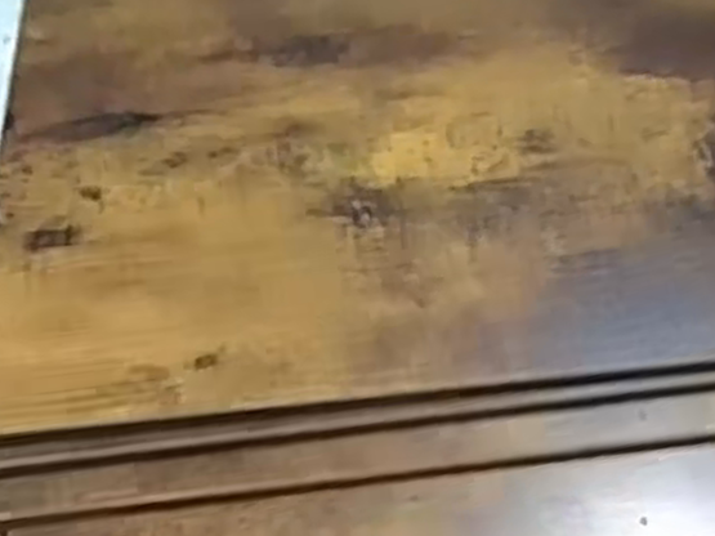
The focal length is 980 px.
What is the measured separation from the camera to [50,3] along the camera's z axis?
476mm

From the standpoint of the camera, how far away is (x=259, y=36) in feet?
1.48

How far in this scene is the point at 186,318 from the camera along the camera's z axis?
0.39 metres

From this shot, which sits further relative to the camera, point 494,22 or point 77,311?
point 494,22

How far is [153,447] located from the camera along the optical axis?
0.38 meters

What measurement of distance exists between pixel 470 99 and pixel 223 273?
0.12m

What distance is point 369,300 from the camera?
0.38 meters

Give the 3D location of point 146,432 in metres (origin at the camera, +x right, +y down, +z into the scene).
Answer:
(-0.073, 0.060, 0.375)

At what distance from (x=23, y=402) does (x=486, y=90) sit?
0.706ft

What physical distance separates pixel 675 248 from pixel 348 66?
0.537 feet

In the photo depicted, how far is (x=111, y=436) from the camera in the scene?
0.38 metres

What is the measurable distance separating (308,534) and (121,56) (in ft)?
0.72

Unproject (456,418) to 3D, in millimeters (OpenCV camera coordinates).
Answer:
(38, 56, 363)

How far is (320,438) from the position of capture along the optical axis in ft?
1.22

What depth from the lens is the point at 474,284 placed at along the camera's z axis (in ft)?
1.23

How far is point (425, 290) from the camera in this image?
0.38 m

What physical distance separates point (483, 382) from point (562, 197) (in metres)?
0.08

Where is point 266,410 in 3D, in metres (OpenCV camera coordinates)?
(-0.030, 0.051, 0.366)

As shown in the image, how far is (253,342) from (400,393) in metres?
0.06
